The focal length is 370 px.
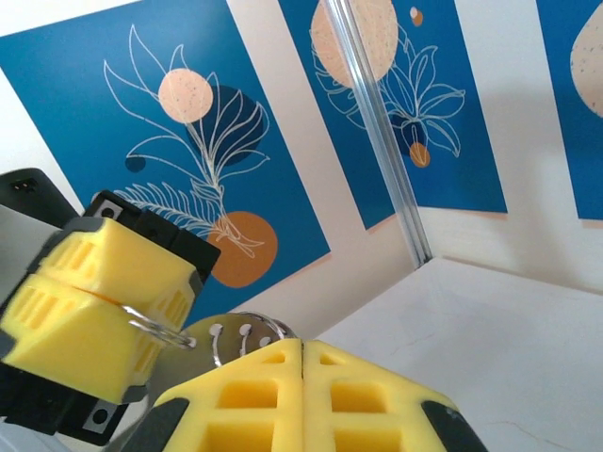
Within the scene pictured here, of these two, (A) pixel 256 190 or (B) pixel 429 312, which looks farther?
(A) pixel 256 190

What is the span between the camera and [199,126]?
2.405 ft

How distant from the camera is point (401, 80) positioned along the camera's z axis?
779 millimetres

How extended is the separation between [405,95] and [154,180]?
1.788 feet

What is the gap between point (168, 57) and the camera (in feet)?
2.29

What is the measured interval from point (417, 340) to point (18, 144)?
2.527 feet

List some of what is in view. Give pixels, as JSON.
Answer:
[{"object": "keyring", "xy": [155, 330]}]

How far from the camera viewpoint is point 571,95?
518mm

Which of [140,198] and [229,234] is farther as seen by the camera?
[229,234]

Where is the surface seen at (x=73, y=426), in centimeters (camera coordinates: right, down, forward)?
(-9.6, 8.5, 15.6)

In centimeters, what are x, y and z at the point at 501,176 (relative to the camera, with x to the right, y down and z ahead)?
(37.1, -9.1, 67.6)

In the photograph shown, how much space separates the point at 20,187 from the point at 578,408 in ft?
1.99

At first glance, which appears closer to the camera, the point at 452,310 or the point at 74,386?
the point at 74,386

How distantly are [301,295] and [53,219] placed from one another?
0.67 metres

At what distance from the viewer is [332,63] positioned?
0.83 m

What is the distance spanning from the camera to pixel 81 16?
2.088 feet

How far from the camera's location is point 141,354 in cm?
10.7

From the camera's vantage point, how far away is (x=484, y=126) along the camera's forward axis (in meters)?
0.66
